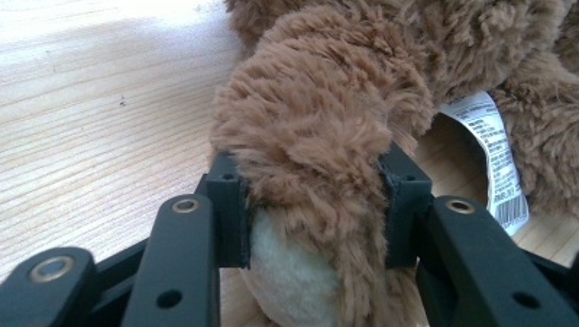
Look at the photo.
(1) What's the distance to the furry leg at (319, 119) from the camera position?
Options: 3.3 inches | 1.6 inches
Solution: 3.3 inches
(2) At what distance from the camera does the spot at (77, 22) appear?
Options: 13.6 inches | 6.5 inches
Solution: 6.5 inches
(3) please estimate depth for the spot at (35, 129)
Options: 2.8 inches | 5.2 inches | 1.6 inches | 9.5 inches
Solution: 5.2 inches
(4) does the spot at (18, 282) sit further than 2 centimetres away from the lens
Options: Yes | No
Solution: Yes
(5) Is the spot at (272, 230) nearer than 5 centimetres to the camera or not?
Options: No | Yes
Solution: No
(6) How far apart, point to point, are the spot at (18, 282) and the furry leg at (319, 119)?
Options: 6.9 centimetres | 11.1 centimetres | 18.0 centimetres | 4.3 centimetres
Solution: 6.9 centimetres
